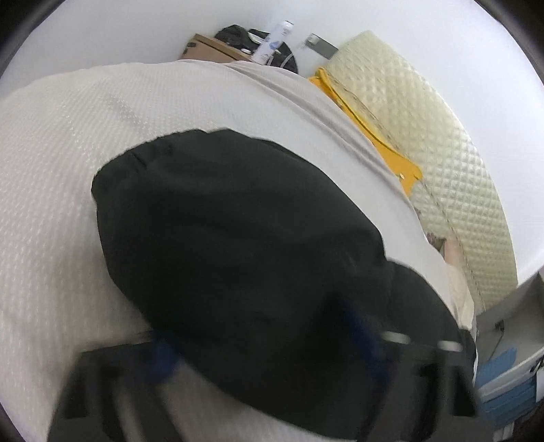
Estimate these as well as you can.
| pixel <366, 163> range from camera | 52.9 cm |
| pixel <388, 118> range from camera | 78.6 cm |
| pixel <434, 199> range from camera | 81.4 cm |
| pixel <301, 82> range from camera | 56.3 cm |
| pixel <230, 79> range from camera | 33.9 cm |
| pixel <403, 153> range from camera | 81.4 cm |
